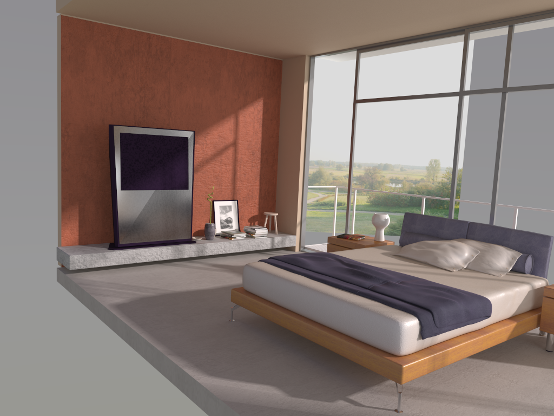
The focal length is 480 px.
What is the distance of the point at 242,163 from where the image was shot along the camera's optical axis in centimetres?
776

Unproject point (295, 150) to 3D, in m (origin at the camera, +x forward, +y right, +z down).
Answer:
(7.85, 0.30, -0.94)

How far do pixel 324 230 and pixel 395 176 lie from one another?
14.9ft

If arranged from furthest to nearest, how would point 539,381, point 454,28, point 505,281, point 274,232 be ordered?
point 274,232
point 454,28
point 505,281
point 539,381

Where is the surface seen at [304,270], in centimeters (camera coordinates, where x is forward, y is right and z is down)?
(421, 24, 55)

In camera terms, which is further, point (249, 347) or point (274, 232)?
point (274, 232)

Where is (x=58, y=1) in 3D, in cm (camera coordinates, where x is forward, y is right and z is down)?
(573, -261, -246)

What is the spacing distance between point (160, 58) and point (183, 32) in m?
0.49

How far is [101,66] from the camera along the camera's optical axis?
622cm

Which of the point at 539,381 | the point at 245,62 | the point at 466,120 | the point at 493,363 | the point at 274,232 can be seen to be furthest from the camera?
the point at 466,120

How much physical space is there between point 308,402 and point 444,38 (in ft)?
16.4

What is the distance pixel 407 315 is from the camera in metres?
3.19

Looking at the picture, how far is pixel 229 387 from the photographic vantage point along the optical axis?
10.7ft

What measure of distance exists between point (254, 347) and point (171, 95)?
13.9 feet

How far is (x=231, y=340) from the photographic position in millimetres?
4061

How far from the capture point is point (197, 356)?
12.2 feet

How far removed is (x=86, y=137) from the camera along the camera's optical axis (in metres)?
6.21

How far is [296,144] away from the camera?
308 inches

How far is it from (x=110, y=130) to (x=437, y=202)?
21360 mm

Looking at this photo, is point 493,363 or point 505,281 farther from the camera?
point 505,281

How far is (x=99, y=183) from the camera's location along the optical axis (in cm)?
639

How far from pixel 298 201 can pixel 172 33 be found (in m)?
3.17

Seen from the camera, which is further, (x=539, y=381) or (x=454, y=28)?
(x=454, y=28)
